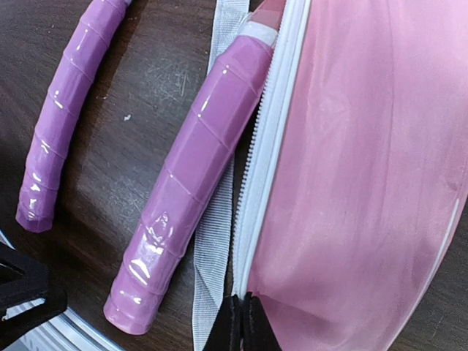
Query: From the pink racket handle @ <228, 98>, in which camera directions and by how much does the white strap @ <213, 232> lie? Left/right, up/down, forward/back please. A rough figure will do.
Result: left: 1 centimeter; down: 6 centimeters; forward: 2 centimeters
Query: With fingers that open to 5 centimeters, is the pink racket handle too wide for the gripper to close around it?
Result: no
